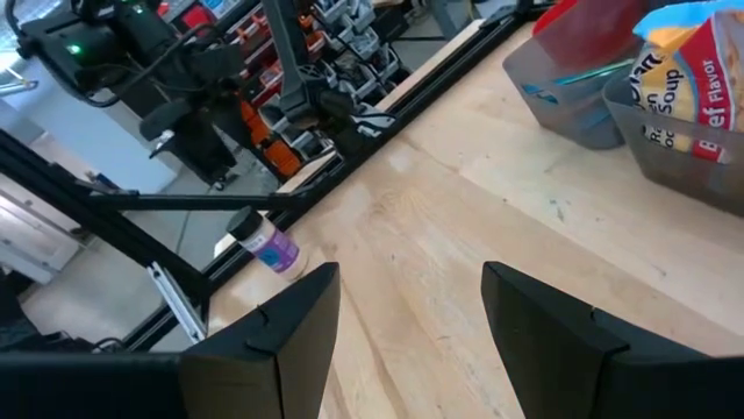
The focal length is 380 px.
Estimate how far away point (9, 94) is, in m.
4.299
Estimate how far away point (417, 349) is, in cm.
32.2
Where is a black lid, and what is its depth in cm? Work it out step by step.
Position in the image: (247, 220)
Endpoints: (233, 235), (256, 212)
Size in pixels = √((256 − 233)² + (235 − 212)²) = 33 px
True size ≈ 4.1 cm
Distance from the camera = focal length × true size ÷ size in pixels = 380 × 4.1 ÷ 33 = 47.2 cm
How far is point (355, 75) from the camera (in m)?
2.271
